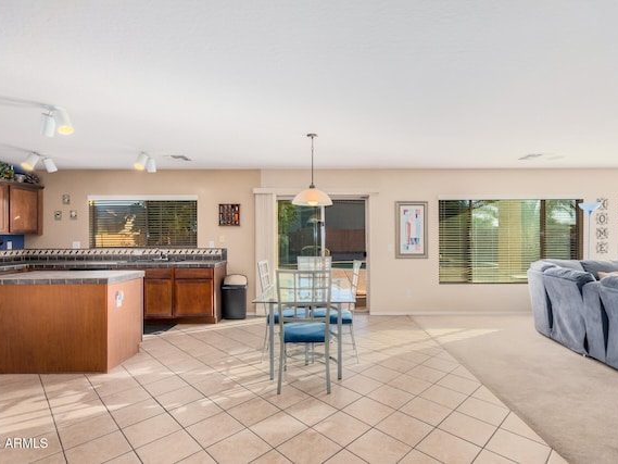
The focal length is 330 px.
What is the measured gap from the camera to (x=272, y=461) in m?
1.88

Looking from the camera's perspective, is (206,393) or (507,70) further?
(206,393)

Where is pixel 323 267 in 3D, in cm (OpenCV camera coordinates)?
(18, 44, 404)

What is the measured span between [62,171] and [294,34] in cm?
547

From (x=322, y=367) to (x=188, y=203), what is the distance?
12.0 ft

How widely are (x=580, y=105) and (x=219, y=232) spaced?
15.9ft

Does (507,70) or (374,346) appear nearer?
(507,70)

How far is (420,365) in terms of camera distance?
10.5 feet

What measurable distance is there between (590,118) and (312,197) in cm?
279

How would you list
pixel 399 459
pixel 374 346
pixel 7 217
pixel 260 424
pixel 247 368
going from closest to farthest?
1. pixel 399 459
2. pixel 260 424
3. pixel 247 368
4. pixel 374 346
5. pixel 7 217

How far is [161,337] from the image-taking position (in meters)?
4.28

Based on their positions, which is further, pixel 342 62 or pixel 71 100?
pixel 71 100

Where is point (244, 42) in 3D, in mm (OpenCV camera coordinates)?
(-366, -1086, 1887)

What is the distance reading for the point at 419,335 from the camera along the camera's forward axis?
4.21m

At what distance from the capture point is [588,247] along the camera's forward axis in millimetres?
5256

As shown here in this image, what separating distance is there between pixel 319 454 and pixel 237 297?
11.3 ft

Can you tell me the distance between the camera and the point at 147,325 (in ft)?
16.1

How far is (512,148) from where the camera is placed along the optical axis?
4093 mm

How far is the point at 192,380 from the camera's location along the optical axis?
2.95 m

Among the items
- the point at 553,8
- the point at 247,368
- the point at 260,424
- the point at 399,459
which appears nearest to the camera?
the point at 553,8

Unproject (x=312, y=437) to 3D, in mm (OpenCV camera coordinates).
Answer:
(24, 1319, 2096)

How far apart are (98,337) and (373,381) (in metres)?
2.57

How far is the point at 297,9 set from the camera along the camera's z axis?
1.60 meters
